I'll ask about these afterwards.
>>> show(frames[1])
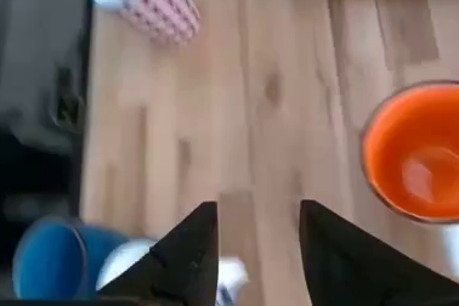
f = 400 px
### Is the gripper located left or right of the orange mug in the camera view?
Left

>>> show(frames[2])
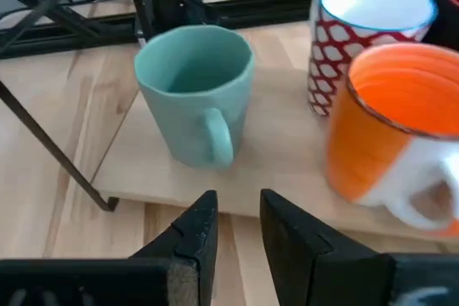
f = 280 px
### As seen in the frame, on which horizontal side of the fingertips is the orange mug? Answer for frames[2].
Right

